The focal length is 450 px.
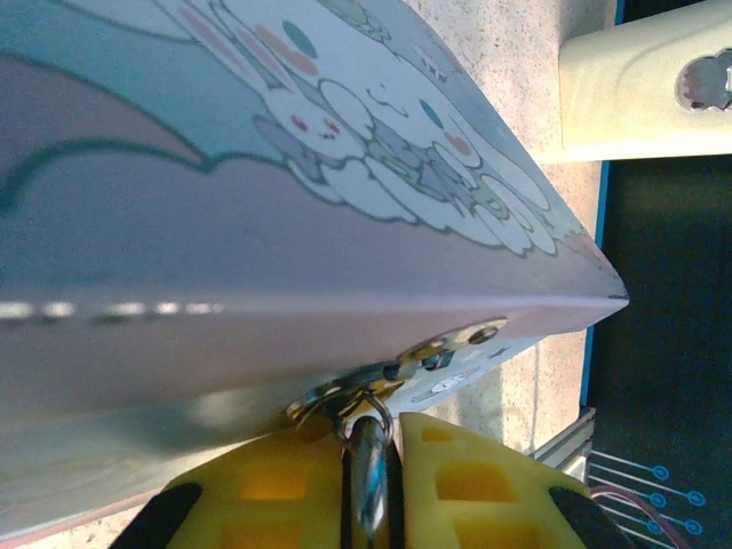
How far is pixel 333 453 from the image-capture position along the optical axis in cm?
7.2

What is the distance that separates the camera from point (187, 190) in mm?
38

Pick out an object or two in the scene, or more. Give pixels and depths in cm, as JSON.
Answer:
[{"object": "speckled bench", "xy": [515, 69], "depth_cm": 35.9}, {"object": "pastel cartoon-printed tin", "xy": [230, 206], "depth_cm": 4.1}, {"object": "thin dark metal padlock", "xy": [368, 495], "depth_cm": 5.7}]

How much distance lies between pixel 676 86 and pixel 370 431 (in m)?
0.45

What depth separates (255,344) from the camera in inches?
1.69

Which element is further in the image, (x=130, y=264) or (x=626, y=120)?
(x=626, y=120)

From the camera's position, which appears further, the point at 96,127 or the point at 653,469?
the point at 653,469

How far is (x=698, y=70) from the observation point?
0.36m

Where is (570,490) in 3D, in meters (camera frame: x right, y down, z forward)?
(0.028, 0.030, 0.061)

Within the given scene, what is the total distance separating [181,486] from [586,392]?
0.67 m

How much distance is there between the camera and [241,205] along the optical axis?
4.2 centimetres

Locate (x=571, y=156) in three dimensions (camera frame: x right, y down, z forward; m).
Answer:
(0.215, -0.123, 0.463)

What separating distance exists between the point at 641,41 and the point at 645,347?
1.286 feet

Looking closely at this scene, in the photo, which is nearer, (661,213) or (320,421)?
(320,421)

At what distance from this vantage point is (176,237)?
0.04 m

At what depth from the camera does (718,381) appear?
0.54m

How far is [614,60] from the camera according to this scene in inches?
15.61

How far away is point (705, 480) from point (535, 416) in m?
0.28
